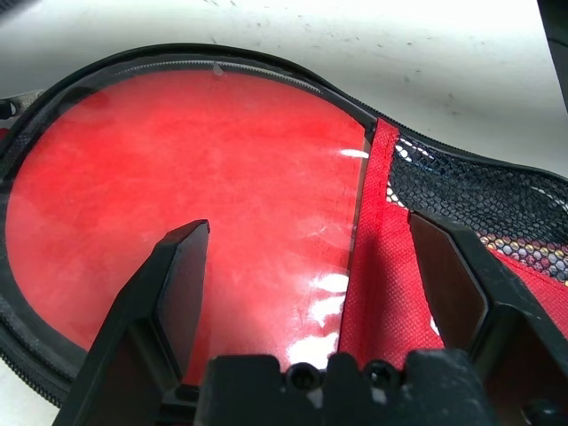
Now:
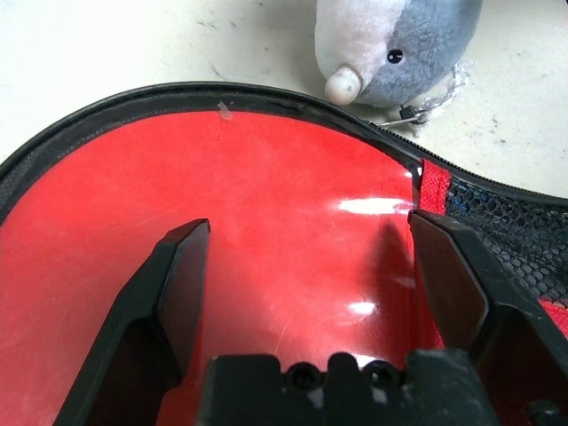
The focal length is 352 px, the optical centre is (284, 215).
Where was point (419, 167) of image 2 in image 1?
[373, 123]
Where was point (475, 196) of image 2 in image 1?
[418, 151]
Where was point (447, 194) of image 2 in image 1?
[395, 147]
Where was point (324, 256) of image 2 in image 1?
[288, 188]
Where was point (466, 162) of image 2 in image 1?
[423, 130]
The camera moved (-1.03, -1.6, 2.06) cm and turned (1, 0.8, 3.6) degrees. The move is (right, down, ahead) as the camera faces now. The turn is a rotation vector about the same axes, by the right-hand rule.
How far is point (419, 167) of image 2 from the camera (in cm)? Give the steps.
In image 1: (373, 123)
Lens distortion: small
With the camera's turn undone = (373, 123) rotated by (-1, -0.8, -3.6) degrees = (362, 125)
Parallax in x = 362 - 419 = -57 px
Pixels from centre = 362 - 284 = 78 px
Depth = (focal length * move right - pixels from centre * move ahead) / parallax = (352 * (-1.03) - 78 * 2.06) / (-57) = (-362.56 - 160.68) / (-57) = -523.24 / (-57) = 9.2 cm
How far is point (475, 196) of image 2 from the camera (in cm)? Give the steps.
In image 1: (418, 151)
Lens distortion: small
With the camera's turn undone = (418, 151) rotated by (-1, -0.8, -3.6) degrees = (408, 150)
Parallax in x = 408 - 475 = -67 px
Pixels from centre = 408 - 284 = 124 px
Depth = (focal length * move right - pixels from centre * move ahead) / parallax = (352 * (-1.03) - 124 * 2.06) / (-67) = (-362.56 - 255.44) / (-67) = -618 / (-67) = 9.2 cm
